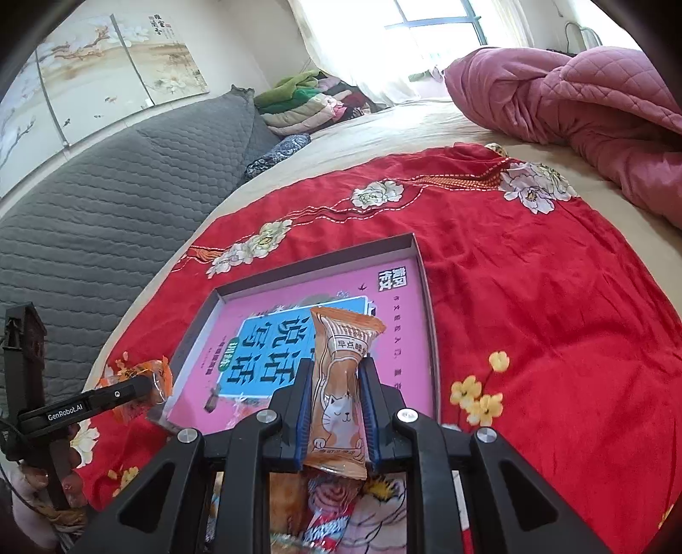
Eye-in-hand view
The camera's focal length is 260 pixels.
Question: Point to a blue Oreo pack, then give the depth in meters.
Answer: no blue Oreo pack in this image

Question: What's the z-distance of the spot at (262, 421) from the camera, in meters? Digits only.
Answer: 0.072

Question: What's the distance to the spot at (423, 270) from the camera position, in meters? Digits only.
Answer: 0.224

Question: i need the depth for the slim cat-printed snack bar
[meters] Digits only.
Answer: 0.111

